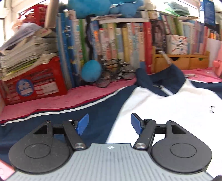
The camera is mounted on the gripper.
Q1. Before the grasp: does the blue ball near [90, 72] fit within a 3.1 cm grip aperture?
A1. No

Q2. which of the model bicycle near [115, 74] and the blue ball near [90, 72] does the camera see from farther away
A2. The model bicycle

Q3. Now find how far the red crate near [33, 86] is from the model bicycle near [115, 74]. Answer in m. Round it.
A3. 0.33 m

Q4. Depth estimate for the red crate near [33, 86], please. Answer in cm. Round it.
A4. 32 cm

